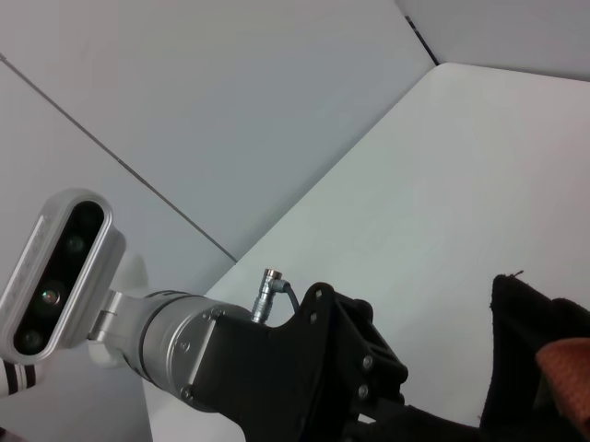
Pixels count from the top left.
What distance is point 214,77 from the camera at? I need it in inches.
around 28 in
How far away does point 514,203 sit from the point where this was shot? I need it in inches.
around 20 in
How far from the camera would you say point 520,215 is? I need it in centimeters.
around 50 cm
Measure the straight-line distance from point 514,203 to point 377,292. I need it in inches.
around 6 in
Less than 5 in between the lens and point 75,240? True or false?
false
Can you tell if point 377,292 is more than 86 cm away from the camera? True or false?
false
